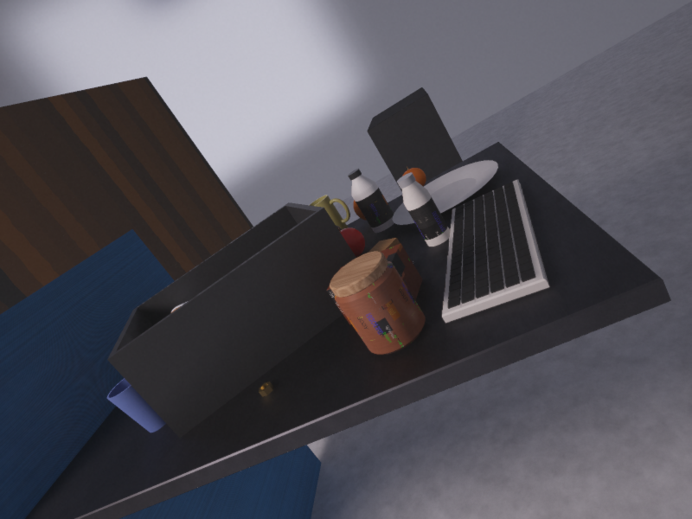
Query: How far apart, point to point, are the keyboard at pixel (491, 253) and the plate at pixel (453, 188)?
Result: 416 millimeters
Query: i need the depth for the bottle at pixel (423, 211)
Result: 781 millimeters
Query: Determine the distance from the jar at pixel (377, 303) to the bottle at pixel (423, 211).
Result: 280 millimeters
Query: Need to know if the keyboard at pixel (491, 253) is further from the camera than the plate at pixel (453, 188).
Result: no
Query: Find the distance between point (334, 265) and the camera.
Result: 761 millimeters
